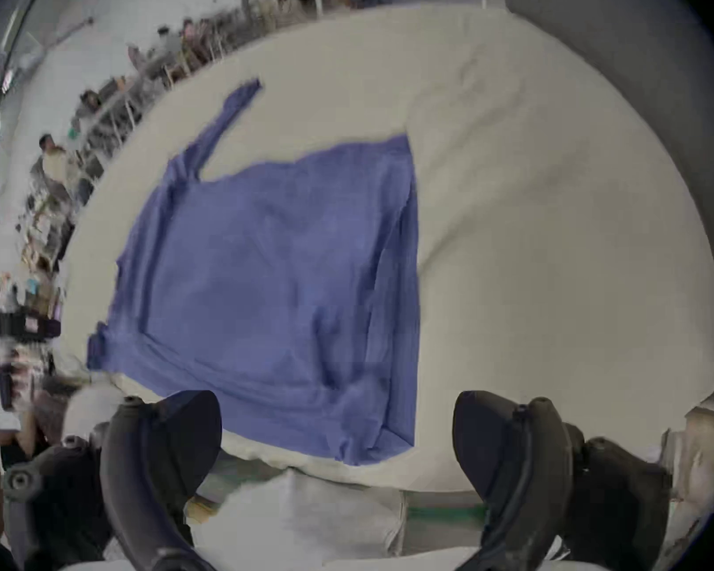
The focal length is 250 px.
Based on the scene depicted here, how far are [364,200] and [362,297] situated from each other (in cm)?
11.2

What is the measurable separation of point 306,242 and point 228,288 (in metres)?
0.113

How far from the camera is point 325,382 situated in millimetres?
223

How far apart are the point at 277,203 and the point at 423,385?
0.892 feet

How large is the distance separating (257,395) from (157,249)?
32.3 cm

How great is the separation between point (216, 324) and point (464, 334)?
0.890 ft

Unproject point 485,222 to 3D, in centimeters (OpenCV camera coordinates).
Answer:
(13.5, -6.5, 23.6)

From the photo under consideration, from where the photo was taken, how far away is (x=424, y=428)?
0.193m

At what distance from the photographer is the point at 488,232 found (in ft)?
0.761

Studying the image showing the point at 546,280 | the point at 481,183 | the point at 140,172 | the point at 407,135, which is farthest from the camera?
the point at 140,172

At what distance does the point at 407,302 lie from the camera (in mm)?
234

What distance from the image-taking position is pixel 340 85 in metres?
0.386

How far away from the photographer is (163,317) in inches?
11.52

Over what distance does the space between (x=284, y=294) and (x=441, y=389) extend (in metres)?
0.182

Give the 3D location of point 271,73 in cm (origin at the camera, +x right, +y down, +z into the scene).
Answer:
(-22.5, -58.6, 50.0)

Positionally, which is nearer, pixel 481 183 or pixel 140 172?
pixel 481 183

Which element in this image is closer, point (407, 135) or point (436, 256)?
point (436, 256)

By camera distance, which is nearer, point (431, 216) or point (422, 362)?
point (422, 362)

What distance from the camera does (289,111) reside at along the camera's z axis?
38.8 cm

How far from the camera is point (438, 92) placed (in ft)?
1.057

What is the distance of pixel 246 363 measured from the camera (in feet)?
0.804

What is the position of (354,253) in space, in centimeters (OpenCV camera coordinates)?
(-0.3, -3.2, 25.6)

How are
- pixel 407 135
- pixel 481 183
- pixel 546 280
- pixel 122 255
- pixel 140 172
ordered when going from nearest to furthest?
pixel 546 280, pixel 481 183, pixel 407 135, pixel 122 255, pixel 140 172
